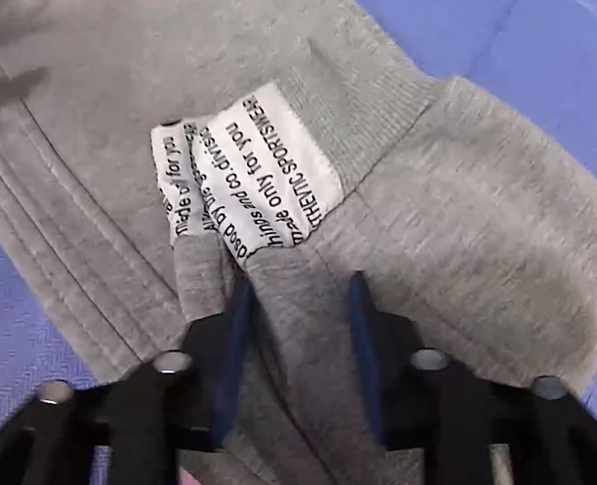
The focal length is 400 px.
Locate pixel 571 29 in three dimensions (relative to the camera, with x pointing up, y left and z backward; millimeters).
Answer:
(168, -230, -245)

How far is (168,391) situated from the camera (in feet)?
0.252

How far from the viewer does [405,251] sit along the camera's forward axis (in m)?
0.144

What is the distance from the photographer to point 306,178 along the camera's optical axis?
0.485 feet

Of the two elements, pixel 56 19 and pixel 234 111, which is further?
pixel 56 19

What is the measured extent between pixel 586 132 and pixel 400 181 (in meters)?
0.178

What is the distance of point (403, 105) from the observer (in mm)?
175

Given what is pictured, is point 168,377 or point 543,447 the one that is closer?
point 543,447

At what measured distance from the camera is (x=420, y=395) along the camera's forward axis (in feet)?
0.259

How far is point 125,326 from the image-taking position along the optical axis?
0.143 meters

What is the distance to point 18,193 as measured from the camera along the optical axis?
0.147 metres

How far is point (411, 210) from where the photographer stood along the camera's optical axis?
148 mm

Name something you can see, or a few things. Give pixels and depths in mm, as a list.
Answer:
- white printed label (256, 176): 148 mm

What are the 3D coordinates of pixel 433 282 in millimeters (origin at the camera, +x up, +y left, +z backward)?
(-15, -49, -141)

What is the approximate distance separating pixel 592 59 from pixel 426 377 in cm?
31.6

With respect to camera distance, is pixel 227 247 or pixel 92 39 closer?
pixel 227 247

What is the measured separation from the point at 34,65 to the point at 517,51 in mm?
317

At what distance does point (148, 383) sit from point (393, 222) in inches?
4.05
